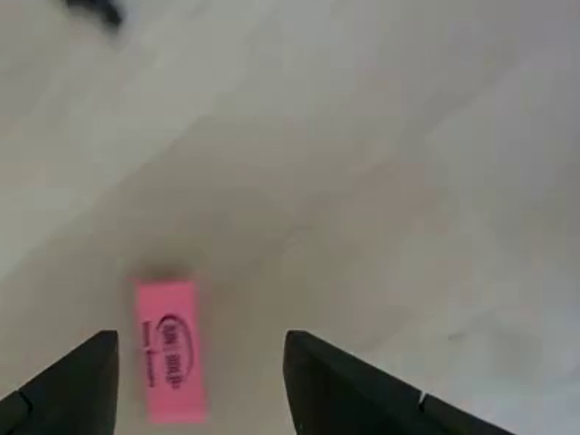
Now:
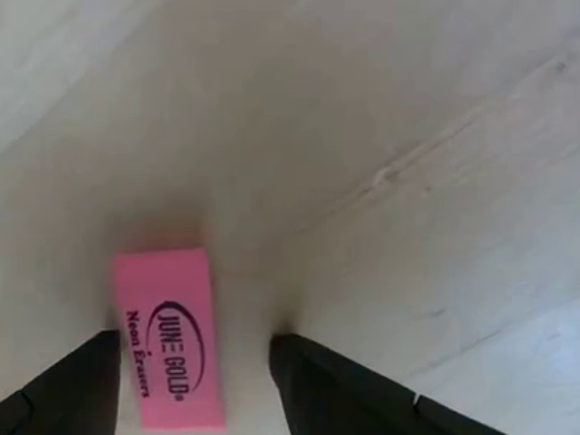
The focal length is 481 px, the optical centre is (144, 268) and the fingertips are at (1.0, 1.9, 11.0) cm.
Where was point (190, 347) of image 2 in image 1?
[183, 347]
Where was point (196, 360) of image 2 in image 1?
[186, 356]
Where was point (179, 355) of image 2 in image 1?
[176, 353]
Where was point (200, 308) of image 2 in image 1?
[190, 319]
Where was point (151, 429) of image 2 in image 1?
[154, 416]
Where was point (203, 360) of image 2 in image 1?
[192, 356]
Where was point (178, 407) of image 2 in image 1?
[174, 395]
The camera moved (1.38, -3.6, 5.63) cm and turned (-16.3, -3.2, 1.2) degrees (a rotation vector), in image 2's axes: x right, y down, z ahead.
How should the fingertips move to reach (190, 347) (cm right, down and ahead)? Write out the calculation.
Same point in image 1: (183, 347)
Lens distortion: small
Without the rotation = (183, 347) rotated by (16.3, 3.2, -1.2) degrees = (210, 208)
Disparity in y = 208 − 347 = -139 px
Pixels from centre = 208 − 268 = -60 px
Depth = (focal length × move down − pixels from centre × move ahead) / disparity = (481 × (-3.6) − (-60) × 5.63) / (-139) = (-1731.6 − (-337.8)) / (-139) = -1393.8 / (-139) = 10.0 cm
Right of the camera = (x − centre x) × depth / focal length = (190 − 144) × 10.0 / 481 = 1.0 cm
Down from the camera = (y − centre y) × depth / focal length = (347 − 268) × 10.0 / 481 = 1.6 cm
From the fingertips = (right, down, depth) − fingertips = (1.0, 1.6, 10.0) − (1.0, 1.9, 11.0) = (0.0, -0.3, -1.0) cm
Between the fingers? yes
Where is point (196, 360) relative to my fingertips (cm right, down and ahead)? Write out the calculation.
Same point in image 1: (186, 356)
Lens distortion: small
Without the rotation = (186, 356) rotated by (16.3, 3.2, -1.2) degrees = (213, 217)
Disparity in y = 217 − 360 = -143 px
Pixels from centre = 217 − 268 = -51 px
Depth = (focal length × move down − pixels from centre × move ahead) / disparity = (481 × (-3.6) − (-51) × 5.63) / (-143) = (-1731.6 − (-287.13)) / (-143) = -1444.47 / (-143) = 10.1 cm
Right of the camera = (x − centre x) × depth / focal length = (196 − 144) × 10.1 / 481 = 1.1 cm
Down from the camera = (y − centre y) × depth / focal length = (360 − 268) × 10.1 / 481 = 1.9 cm
From the fingertips = (right, down, depth) − fingertips = (1.1, 1.9, 10.1) − (1.0, 1.9, 11.0) = (0.1, 0.0, -0.9) cm
Between the fingers? yes
